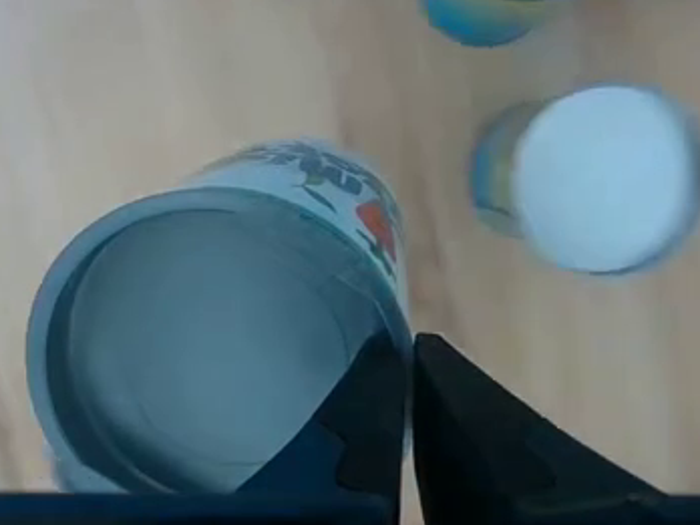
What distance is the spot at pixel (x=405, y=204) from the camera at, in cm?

I'd say 36.9 cm.

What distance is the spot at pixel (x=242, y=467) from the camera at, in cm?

I'd say 12.0 cm.

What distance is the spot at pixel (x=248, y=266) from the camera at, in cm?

I'd say 11.4 cm.

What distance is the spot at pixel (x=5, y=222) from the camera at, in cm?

I'd say 37.5 cm.

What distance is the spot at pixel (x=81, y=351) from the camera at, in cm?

I'd say 11.5 cm.

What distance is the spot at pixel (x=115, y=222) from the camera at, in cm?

I'd say 10.5 cm.

